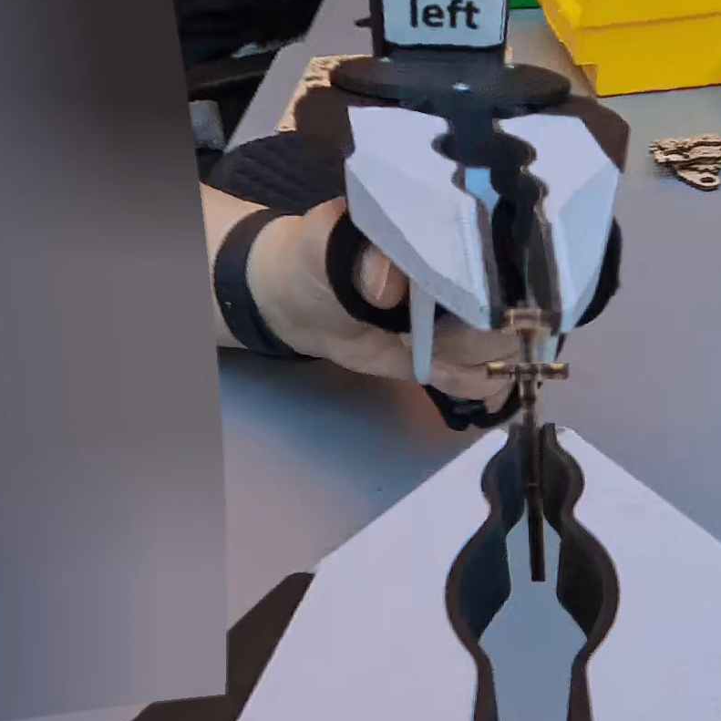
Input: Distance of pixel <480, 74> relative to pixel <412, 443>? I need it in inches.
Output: approximately 5.7 in
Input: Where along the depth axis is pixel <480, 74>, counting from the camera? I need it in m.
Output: approximately 0.247 m
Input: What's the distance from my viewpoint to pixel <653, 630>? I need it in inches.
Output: approximately 3.0 in
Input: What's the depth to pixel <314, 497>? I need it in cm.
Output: approximately 30.6 cm
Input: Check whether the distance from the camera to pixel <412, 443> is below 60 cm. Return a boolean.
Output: true
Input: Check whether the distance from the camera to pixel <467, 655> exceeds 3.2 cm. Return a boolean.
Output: true
